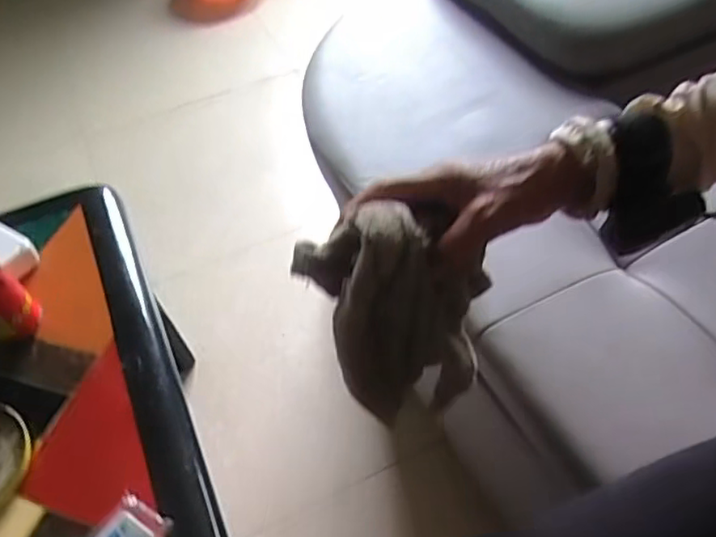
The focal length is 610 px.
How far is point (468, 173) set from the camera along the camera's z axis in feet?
1.419

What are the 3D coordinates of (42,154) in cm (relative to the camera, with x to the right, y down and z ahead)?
(-87.5, -31.2, 178.9)

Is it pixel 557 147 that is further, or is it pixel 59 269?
pixel 59 269

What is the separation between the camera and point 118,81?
5.728 ft

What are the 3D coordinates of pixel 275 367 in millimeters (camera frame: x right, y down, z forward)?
(-159, 193, 1193)

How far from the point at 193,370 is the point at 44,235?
41.5cm

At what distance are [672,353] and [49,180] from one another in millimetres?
1737

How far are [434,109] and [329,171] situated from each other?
0.673 feet

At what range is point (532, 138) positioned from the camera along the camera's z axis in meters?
0.944

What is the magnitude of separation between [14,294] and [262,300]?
59.4cm

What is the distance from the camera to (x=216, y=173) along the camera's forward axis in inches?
73.55

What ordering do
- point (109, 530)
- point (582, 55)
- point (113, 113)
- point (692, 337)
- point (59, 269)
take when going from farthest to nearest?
point (113, 113), point (582, 55), point (59, 269), point (692, 337), point (109, 530)

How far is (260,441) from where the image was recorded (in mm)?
1090

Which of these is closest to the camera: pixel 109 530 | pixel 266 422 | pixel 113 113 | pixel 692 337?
pixel 109 530

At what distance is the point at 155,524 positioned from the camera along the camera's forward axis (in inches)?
22.51

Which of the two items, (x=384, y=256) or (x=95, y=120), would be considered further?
(x=95, y=120)

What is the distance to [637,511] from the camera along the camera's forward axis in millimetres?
471

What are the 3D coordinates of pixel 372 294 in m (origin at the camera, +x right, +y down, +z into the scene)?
(0.010, 0.018, 0.421)

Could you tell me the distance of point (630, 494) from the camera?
1.566ft

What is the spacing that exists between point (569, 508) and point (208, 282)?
1004 mm

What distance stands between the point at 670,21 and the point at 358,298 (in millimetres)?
947

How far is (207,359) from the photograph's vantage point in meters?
1.222

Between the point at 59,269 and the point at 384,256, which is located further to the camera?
the point at 59,269
